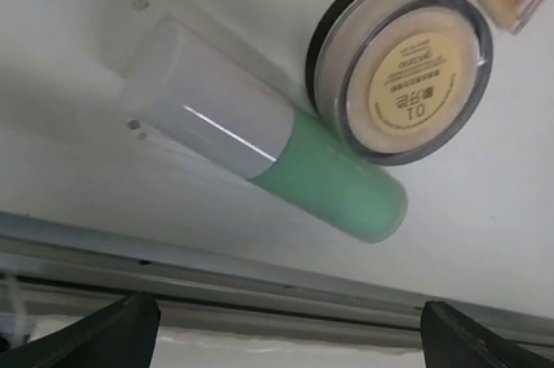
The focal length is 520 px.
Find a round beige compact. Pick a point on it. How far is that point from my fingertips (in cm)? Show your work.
Where the fingertips would meet: pixel (286, 306), depth ≈ 14.9 cm
Round beige compact: pixel (401, 48), depth ≈ 16.4 cm
Ahead = object depth − fingertip depth = 16.4 − 14.9 = 1.5 cm
Right of the fingertips ≈ 3.6 cm
Down from the fingertips ≈ -8.1 cm
Straight-line distance = √(ahead² + right² + down²) = √(1.5² + 3.6² + (-8.1)²) = 9.0 cm
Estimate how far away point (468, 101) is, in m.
0.191
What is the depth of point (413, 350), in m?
0.334
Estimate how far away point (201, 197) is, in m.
0.201
